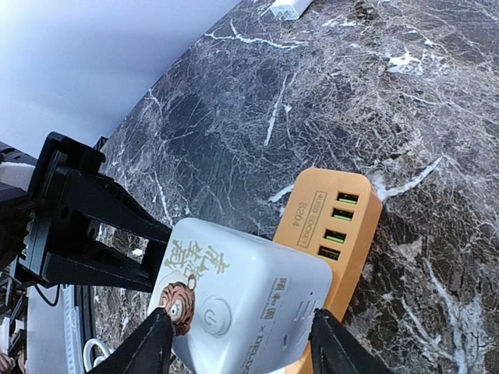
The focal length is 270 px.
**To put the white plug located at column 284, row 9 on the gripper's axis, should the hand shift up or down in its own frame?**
Up.

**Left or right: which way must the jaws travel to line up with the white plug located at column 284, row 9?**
Right.

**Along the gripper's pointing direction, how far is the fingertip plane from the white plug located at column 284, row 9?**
Roughly 29.5 centimeters.

